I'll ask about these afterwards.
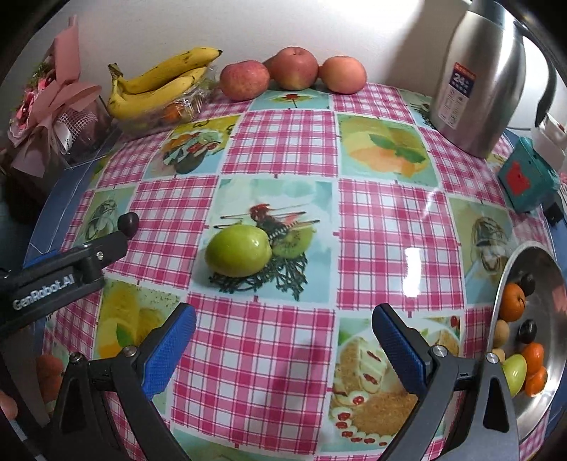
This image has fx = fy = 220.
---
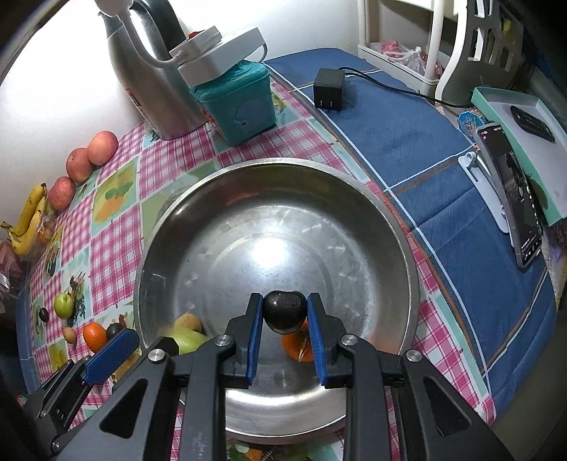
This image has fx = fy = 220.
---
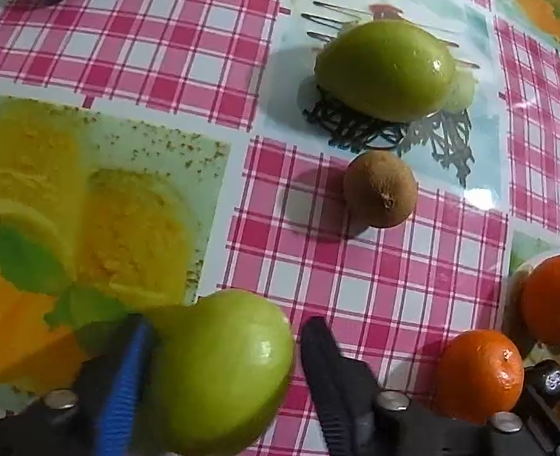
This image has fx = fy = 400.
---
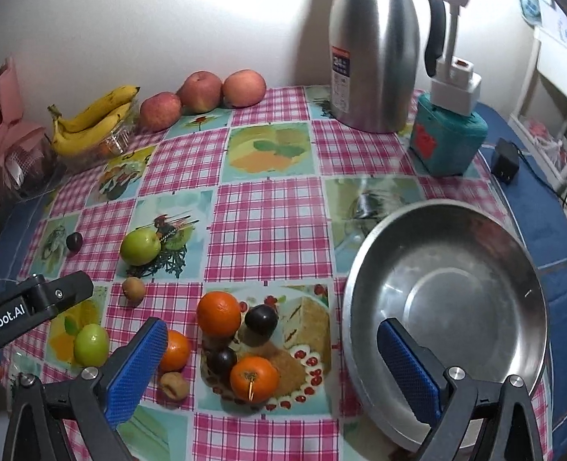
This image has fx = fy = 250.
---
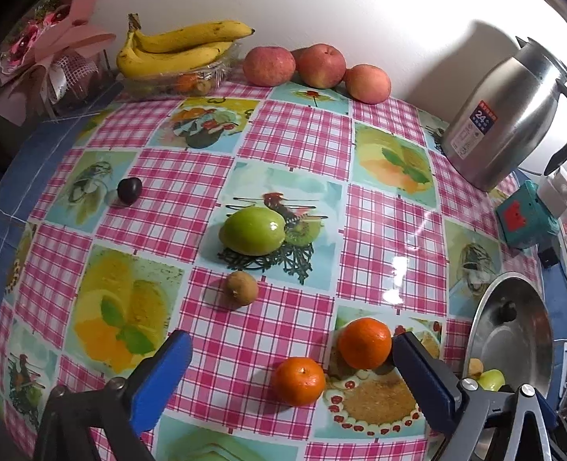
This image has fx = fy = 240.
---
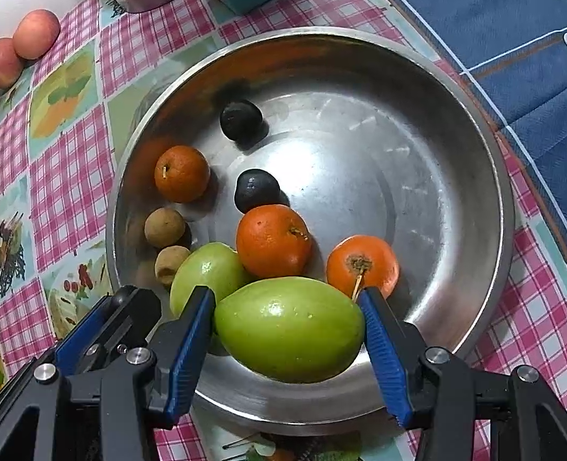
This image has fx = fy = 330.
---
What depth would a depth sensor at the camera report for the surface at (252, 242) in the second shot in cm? 19.6
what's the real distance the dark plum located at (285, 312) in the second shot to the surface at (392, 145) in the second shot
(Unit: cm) 22.1
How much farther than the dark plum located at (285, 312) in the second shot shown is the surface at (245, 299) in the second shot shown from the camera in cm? 6.9
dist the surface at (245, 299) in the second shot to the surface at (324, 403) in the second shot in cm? 10.7
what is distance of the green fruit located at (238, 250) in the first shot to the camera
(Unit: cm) 14.7
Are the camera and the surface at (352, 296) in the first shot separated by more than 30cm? No
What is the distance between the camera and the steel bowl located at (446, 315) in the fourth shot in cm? 18.7
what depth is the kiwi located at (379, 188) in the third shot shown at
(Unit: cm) 12.5
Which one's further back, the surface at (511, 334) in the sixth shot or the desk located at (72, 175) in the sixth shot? desk located at (72, 175) in the sixth shot
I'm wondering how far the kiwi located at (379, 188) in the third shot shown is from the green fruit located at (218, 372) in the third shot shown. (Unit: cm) 7.5
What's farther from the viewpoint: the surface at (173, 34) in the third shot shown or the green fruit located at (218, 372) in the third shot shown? surface at (173, 34) in the third shot shown
